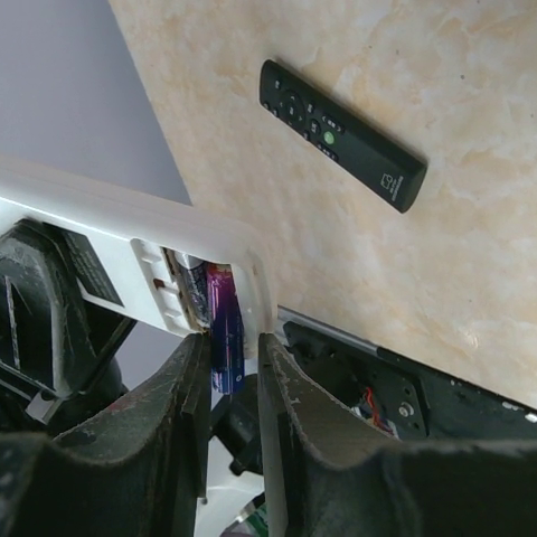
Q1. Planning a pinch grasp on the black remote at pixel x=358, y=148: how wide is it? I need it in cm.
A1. About 3 centimeters.

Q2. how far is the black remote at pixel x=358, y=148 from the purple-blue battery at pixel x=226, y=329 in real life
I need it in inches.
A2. About 9 inches.

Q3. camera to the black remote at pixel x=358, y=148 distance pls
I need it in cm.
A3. It's about 32 centimeters away.

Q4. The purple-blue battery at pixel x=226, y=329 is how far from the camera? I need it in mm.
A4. 136 millimeters.

